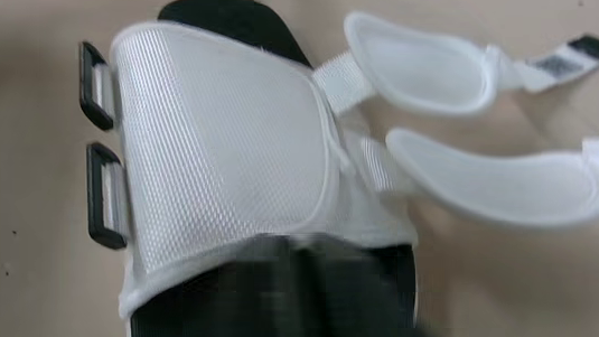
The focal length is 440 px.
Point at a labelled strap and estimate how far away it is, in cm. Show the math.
Pixel: (345, 85)
Edge pixels: (325, 94), (360, 72)
Size in pixels = √((360 − 325)² + (94 − 72)²) = 41 px
Physical size ≈ 1.5 cm
Depth = focal length × physical size ÷ size in pixels = 440 × 1.5 ÷ 41 = 16.1 cm
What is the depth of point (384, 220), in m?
0.133
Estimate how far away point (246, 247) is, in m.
0.078
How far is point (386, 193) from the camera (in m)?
0.138
